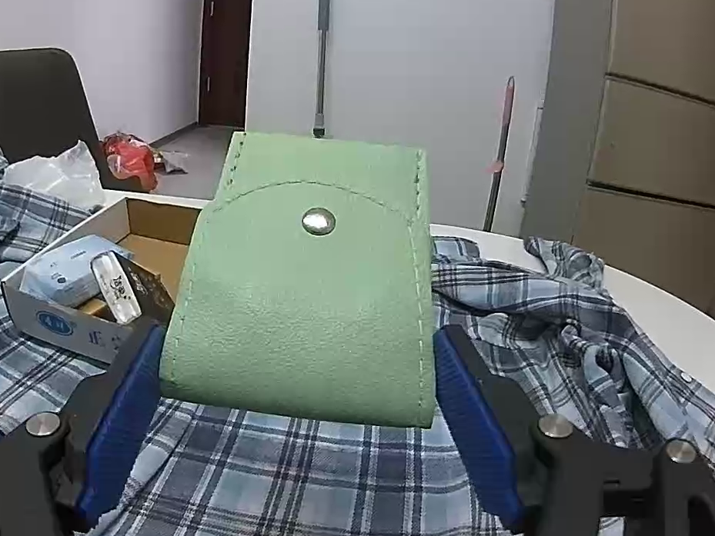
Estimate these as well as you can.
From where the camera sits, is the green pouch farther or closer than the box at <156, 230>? closer
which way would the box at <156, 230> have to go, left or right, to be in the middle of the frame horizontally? right
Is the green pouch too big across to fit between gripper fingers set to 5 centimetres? yes
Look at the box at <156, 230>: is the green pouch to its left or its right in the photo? right
